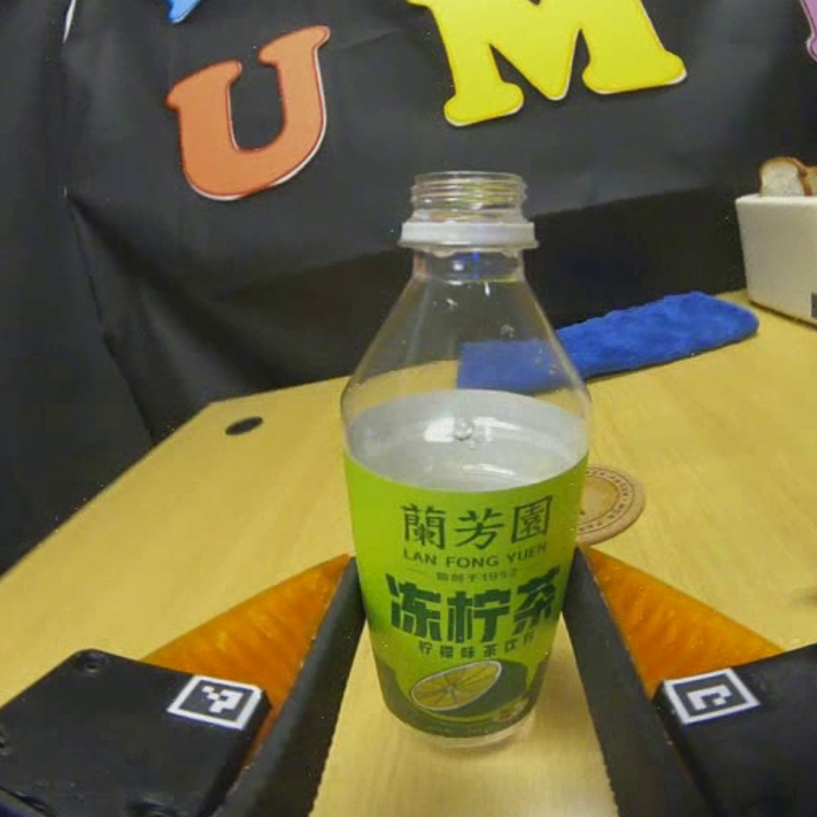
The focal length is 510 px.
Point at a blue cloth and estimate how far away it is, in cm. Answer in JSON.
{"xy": [640, 337], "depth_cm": 51.4}
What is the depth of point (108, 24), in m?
0.626
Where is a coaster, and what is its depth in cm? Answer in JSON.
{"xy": [611, 498], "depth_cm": 29.1}
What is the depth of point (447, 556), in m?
0.103
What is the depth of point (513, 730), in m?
0.127
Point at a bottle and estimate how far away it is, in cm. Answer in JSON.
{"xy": [468, 406], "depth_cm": 10.4}
